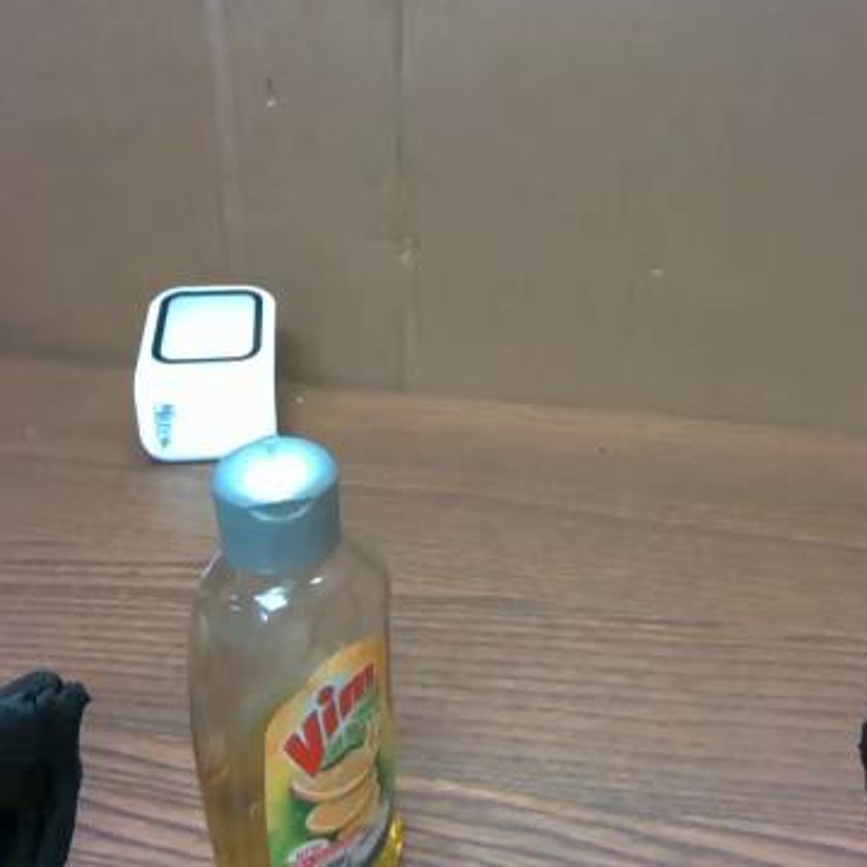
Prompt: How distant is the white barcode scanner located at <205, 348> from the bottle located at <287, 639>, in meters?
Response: 0.381 m

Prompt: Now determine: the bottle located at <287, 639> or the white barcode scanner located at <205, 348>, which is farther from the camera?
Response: the white barcode scanner

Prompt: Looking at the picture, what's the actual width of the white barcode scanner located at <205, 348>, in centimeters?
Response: 8.8 cm

